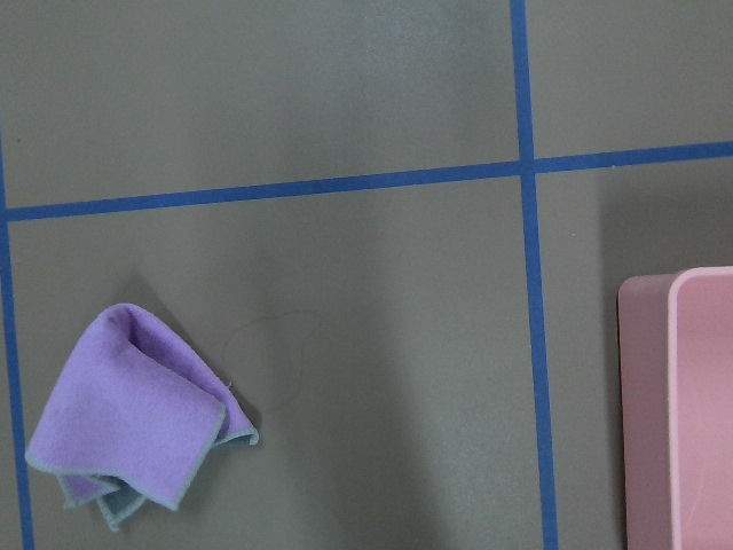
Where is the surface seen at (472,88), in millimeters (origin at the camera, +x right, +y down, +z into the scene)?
(73, -129, 370)

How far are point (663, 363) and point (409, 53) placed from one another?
10.13 inches

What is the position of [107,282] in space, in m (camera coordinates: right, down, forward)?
(-0.201, 0.007, 0.407)

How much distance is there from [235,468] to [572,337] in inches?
10.41

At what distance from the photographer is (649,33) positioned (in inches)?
13.95

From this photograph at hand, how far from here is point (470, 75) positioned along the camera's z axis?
1.212ft

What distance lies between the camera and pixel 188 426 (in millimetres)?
360

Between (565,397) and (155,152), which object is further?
(155,152)

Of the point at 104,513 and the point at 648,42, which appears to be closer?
the point at 648,42

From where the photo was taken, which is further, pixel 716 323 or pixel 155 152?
pixel 155 152

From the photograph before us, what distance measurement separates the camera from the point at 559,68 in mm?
362

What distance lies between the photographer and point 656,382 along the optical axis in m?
0.285

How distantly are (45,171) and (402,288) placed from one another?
11.47 inches

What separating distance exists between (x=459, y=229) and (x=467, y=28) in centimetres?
14.0

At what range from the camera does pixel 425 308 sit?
379 millimetres

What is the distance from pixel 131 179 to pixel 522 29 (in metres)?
0.305

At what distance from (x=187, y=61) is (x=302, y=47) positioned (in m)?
0.088

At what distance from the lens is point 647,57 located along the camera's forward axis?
0.355 meters

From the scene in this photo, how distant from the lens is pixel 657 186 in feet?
1.172

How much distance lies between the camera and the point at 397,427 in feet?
1.260

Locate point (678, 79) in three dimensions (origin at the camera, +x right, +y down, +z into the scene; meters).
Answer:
(0.208, -0.130, 0.353)
